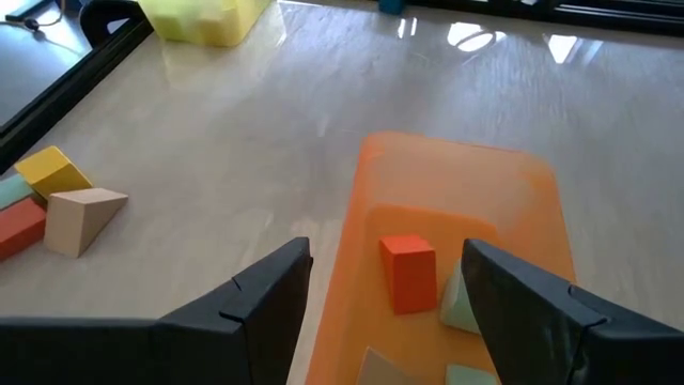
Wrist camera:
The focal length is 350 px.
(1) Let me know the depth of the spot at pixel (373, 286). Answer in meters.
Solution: Roughly 0.243 m from the viewpoint.
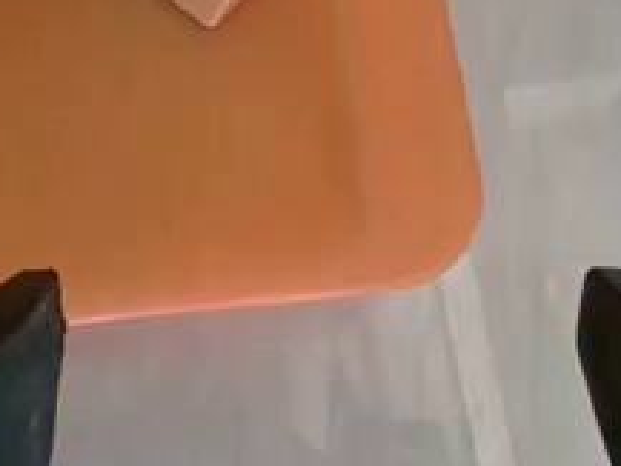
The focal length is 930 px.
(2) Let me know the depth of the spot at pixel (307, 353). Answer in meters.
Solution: Roughly 0.239 m from the viewpoint.
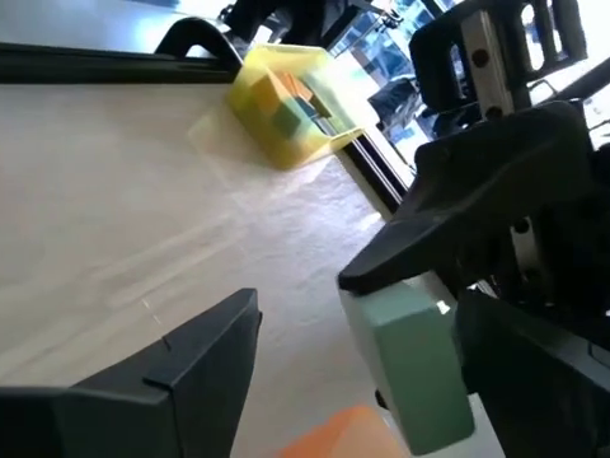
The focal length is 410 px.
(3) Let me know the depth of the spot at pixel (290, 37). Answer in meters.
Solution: Roughly 2.449 m from the viewpoint.
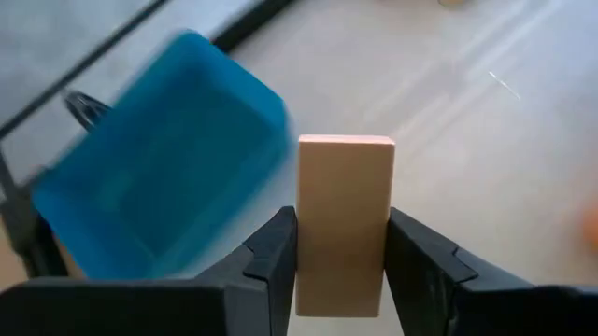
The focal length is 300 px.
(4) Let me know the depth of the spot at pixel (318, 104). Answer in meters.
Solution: Roughly 0.283 m from the viewpoint.
